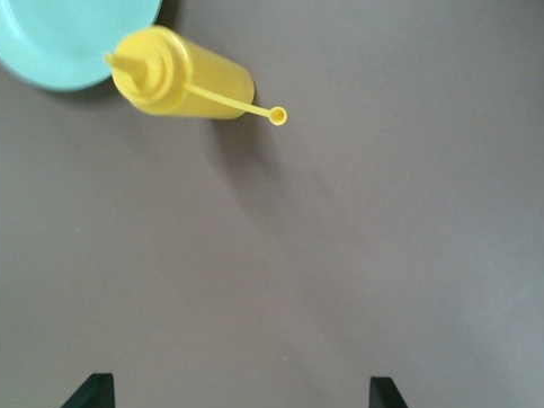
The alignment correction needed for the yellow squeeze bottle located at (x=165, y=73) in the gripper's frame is 4.8 cm left and 13.4 cm up.
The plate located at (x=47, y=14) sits 39.5 cm from the gripper's fingertips.
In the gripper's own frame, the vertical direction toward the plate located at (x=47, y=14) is up.
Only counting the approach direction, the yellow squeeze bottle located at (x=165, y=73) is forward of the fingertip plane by 9.0 cm.
